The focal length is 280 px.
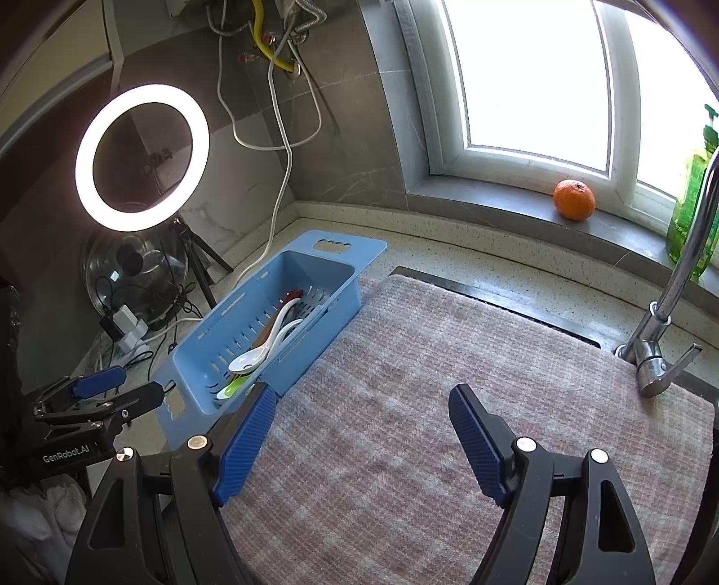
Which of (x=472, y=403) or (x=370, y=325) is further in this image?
(x=370, y=325)

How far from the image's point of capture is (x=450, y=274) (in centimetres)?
43.3

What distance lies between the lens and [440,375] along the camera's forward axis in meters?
0.276

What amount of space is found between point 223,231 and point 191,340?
0.326 m

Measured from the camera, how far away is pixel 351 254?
38.1 centimetres

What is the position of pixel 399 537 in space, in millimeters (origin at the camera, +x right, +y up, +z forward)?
(33, -191, 178)

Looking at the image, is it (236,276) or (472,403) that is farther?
(236,276)

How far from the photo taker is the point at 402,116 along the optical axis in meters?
0.402

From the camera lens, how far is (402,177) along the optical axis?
0.463 meters

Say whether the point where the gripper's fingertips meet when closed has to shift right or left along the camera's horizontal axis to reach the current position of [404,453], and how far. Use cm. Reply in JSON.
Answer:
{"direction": "right", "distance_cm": 3.9}

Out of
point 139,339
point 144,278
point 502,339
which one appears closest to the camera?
point 502,339

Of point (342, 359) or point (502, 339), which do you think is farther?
point (342, 359)

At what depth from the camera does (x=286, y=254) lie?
44.8 centimetres

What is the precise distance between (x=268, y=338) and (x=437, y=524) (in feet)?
1.103

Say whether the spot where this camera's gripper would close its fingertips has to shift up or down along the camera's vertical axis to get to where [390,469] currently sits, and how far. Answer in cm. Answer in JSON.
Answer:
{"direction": "down", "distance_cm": 10.8}

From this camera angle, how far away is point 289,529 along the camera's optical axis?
0.199 meters

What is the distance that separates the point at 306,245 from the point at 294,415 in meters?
0.271

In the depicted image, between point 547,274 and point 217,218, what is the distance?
68.1 centimetres

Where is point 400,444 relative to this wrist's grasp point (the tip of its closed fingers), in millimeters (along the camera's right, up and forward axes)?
(35, -88, 110)

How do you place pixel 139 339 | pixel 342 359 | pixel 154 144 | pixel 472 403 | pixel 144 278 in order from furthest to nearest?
pixel 144 278
pixel 139 339
pixel 154 144
pixel 342 359
pixel 472 403

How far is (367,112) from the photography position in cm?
39.3

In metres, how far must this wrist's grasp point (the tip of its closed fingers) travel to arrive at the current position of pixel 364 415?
0.156

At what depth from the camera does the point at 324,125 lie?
1.522 feet

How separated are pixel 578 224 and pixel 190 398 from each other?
58.9cm

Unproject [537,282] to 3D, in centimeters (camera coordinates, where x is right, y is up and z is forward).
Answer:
(27.9, 4.7, 37.5)

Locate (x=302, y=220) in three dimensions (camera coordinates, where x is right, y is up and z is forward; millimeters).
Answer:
(-158, 245, 703)

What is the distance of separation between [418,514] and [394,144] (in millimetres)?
519
